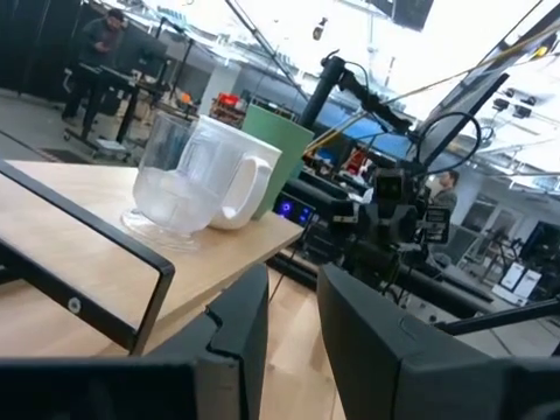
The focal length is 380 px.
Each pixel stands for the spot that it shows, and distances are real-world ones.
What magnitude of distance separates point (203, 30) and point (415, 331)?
5010mm

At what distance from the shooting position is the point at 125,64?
4336mm

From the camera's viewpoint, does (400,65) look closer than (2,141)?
No

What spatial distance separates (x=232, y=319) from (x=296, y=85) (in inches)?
187.93

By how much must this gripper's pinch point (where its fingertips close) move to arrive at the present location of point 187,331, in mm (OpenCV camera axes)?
(-20, 1, -45)

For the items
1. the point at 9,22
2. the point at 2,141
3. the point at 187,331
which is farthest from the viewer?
the point at 9,22

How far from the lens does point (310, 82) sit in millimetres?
4573

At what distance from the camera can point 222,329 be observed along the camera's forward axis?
0.216ft

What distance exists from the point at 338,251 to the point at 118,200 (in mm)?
533

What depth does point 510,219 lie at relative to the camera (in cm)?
402.2

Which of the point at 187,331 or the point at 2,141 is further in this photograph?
the point at 2,141

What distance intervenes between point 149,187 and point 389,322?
0.858ft

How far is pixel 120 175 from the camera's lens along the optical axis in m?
0.41

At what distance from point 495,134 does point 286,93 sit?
2379mm

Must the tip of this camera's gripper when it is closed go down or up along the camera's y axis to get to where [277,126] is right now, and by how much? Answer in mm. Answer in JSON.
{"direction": "up", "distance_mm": 113}

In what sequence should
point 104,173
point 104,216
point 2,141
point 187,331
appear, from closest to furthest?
point 187,331, point 104,216, point 104,173, point 2,141

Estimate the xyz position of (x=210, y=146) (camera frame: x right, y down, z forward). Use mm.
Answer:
(-58, -53, 311)

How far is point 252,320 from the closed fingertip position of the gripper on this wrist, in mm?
41

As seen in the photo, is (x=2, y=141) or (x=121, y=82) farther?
(x=121, y=82)

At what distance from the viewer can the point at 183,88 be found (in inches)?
179.64

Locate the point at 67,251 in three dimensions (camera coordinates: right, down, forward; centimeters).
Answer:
(-12.5, 2.4, 21.4)

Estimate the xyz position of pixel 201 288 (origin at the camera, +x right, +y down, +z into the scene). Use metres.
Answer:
(-0.053, 0.053, 0.250)

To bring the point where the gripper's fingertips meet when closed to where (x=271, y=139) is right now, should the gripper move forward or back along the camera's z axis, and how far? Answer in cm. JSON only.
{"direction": "forward", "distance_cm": 31.5}

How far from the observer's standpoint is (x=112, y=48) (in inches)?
168.32

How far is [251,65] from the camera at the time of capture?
4.57 m

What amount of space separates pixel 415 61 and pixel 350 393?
15.622 feet

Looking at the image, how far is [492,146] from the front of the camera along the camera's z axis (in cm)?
425.2
